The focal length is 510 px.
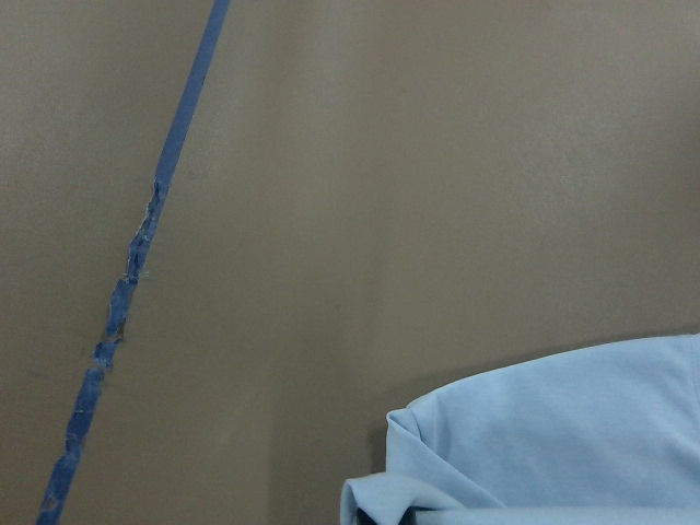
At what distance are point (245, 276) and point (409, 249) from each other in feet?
0.281

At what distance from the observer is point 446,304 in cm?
25.7

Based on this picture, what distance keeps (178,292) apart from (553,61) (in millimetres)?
256

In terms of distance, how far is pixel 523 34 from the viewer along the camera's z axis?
1.035 feet

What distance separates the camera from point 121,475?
0.742 feet

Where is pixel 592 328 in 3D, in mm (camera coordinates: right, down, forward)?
(121, 32, 254)

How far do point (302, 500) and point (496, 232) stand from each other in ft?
0.535

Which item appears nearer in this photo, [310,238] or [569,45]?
[310,238]

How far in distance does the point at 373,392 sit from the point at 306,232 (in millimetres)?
89

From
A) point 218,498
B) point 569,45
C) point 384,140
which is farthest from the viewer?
point 569,45

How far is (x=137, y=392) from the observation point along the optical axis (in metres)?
0.238

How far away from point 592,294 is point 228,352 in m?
0.185

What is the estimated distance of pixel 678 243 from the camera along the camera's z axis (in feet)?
0.890

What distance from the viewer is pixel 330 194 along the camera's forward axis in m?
0.275

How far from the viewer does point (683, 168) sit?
0.940 feet

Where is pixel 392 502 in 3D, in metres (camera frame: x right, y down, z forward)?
(0.016, 0.094, 0.201)

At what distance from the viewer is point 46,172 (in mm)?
275

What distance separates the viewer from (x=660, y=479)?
0.230m

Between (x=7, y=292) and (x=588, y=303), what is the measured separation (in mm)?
292

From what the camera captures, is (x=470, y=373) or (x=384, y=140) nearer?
(x=470, y=373)

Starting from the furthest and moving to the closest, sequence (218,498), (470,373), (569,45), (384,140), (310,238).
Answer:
1. (569,45)
2. (384,140)
3. (310,238)
4. (470,373)
5. (218,498)

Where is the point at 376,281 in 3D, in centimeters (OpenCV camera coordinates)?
(1.3, 0.8, 26.0)

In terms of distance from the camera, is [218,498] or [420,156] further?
[420,156]
